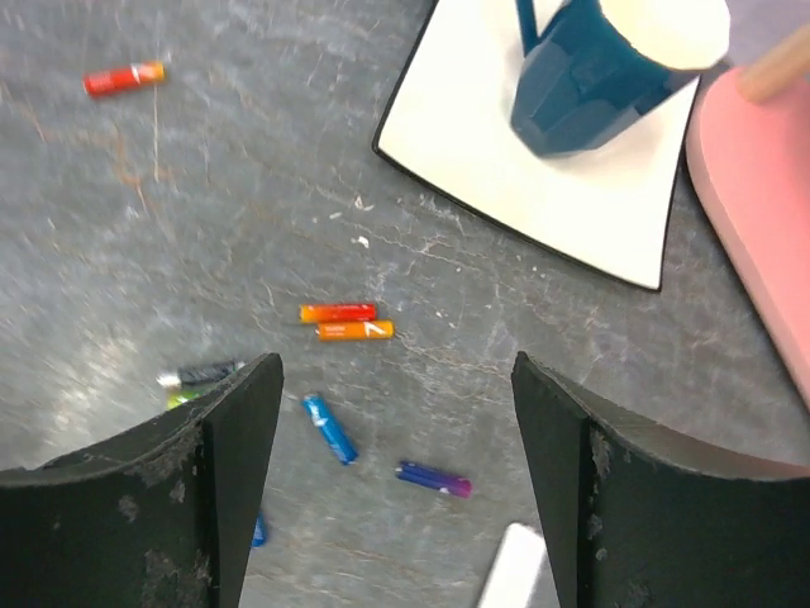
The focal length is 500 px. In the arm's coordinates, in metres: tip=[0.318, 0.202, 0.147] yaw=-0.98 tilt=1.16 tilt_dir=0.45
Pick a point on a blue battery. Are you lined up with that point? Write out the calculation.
Blue battery: pixel (313, 402)
Where the gripper would land, going straight down: (325, 398)
Offset right in the image ≈ -0.007 m
Offset up in the image ≈ -0.002 m
Image right, in the arm's axes = (cos(yaw), sin(yaw)) = (cos(-0.98), sin(-0.98)) = (0.557, -0.830)
Image up, in the arm's axes = (-sin(yaw), cos(yaw)) = (0.830, 0.557)
Move = offset right × image right + offset up × image up = -0.007 × (0.557, -0.830) + (-0.002) × (0.830, 0.557) = (-0.006, 0.005) m
Goal = tip + move = (0.318, 0.202) + (-0.006, 0.005) = (0.312, 0.207) m
Length of the move = √((-0.006)² + 0.005²) = 0.008 m
Lined up (within 0.02 m)? 0.008 < 0.02, so yes
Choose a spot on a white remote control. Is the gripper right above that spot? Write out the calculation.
White remote control: pixel (522, 551)
Where the gripper would land, going straight down: (325, 398)
Offset right in the image ≈ 0.114 m
Offset up in the image ≈ -0.086 m
Image right, in the arm's axes = (cos(yaw), sin(yaw)) = (cos(-0.98), sin(-0.98)) = (0.557, -0.830)
Image up, in the arm's axes = (-sin(yaw), cos(yaw)) = (0.830, 0.557)
Move = offset right × image right + offset up × image up = 0.114 × (0.557, -0.830) + (-0.086) × (0.830, 0.557) = (-0.008, -0.143) m
Goal = tip + move = (0.318, 0.202) + (-0.008, -0.143) = (0.310, 0.059) m
Length of the move = √((-0.008)² + (-0.143)²) = 0.143 m
Lined up (within 0.02 m)? 0.143 ≥ 0.02, so no
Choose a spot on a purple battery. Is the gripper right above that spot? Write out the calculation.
Purple battery: pixel (409, 471)
Where the gripper would land, going straight down: (325, 398)
Offset right in the image ≈ 0.046 m
Offset up in the image ≈ -0.039 m
Image right, in the arm's axes = (cos(yaw), sin(yaw)) = (cos(-0.98), sin(-0.98)) = (0.557, -0.830)
Image up, in the arm's axes = (-sin(yaw), cos(yaw)) = (0.830, 0.557)
Move = offset right × image right + offset up × image up = 0.046 × (0.557, -0.830) + (-0.039) × (0.830, 0.557) = (-0.007, -0.060) m
Goal = tip + move = (0.318, 0.202) + (-0.007, -0.060) = (0.311, 0.142) m
Length of the move = √((-0.007)² + (-0.060)²) = 0.060 m
Lined up (within 0.02 m)? 0.060 ≥ 0.02, so no
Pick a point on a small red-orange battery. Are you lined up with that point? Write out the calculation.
Small red-orange battery: pixel (139, 75)
Where the gripper would land, going straight down: (325, 398)
Offset right in the image ≈ -0.113 m
Offset up in the image ≈ 0.180 m
Image right, in the arm's axes = (cos(yaw), sin(yaw)) = (cos(-0.98), sin(-0.98)) = (0.557, -0.830)
Image up, in the arm's axes = (-sin(yaw), cos(yaw)) = (0.830, 0.557)
Move = offset right × image right + offset up × image up = -0.113 × (0.557, -0.830) + 0.180 × (0.830, 0.557) = (0.086, 0.194) m
Goal = tip + move = (0.318, 0.202) + (0.086, 0.194) = (0.404, 0.396) m
Length of the move = √(0.086² + 0.194²) = 0.212 m
Lined up (within 0.02 m)? 0.212 ≥ 0.02, so no
